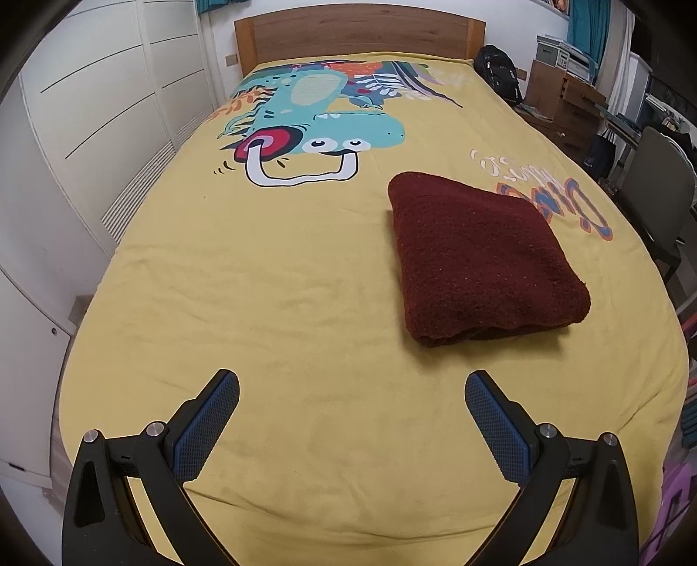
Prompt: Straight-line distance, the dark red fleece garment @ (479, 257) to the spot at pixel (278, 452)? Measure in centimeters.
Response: About 30.3 cm.

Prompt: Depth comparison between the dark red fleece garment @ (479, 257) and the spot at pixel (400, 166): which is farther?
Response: The spot at pixel (400, 166).

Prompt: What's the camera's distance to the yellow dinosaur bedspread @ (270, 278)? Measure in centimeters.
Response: About 35.2 cm.

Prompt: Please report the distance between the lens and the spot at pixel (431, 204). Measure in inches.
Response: About 12.1 in.

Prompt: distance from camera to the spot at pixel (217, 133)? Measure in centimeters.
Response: About 68.8 cm.

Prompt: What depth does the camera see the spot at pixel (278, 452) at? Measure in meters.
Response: About 0.241 m.

